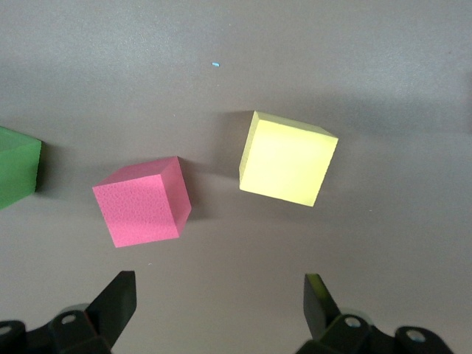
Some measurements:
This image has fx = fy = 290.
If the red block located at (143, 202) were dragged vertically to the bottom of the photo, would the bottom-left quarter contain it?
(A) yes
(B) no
A
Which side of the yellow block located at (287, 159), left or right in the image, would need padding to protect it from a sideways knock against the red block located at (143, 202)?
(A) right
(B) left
B
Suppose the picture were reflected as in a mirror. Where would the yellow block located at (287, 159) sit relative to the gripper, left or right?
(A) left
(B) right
A
